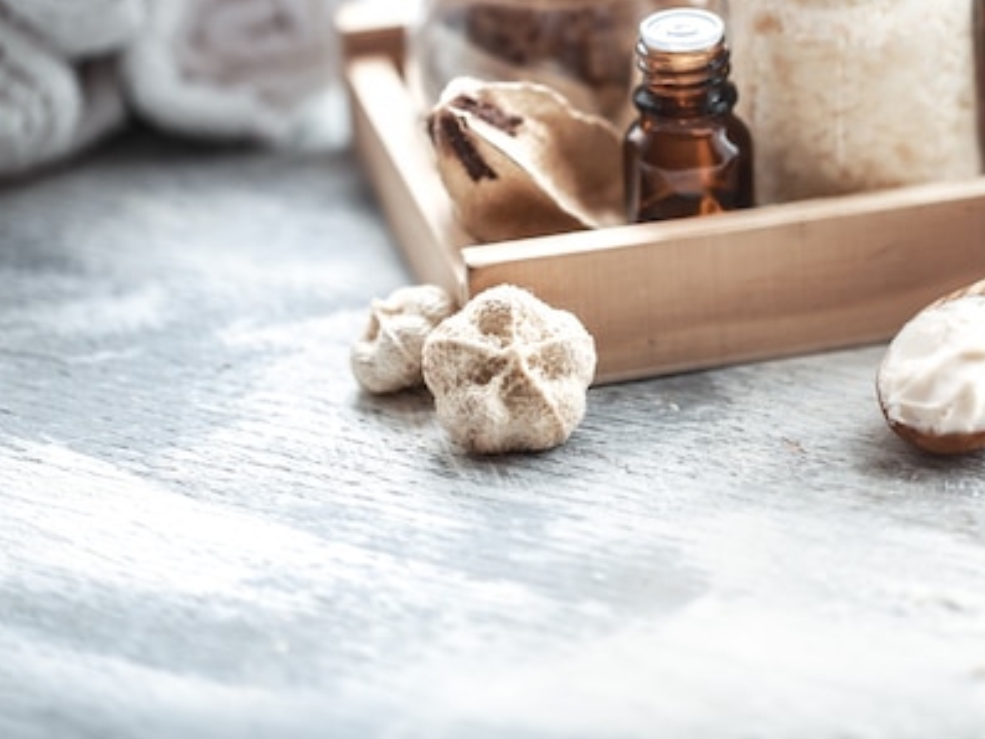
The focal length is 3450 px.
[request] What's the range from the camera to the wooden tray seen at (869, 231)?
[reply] 31.5 in
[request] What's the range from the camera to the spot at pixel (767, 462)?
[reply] 30.2 in
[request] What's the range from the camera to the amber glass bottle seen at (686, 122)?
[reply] 31.2 in
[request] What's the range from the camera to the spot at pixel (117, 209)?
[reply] 35.4 in
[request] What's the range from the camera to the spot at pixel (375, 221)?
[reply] 34.9 in
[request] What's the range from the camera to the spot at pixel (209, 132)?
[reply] 36.5 in
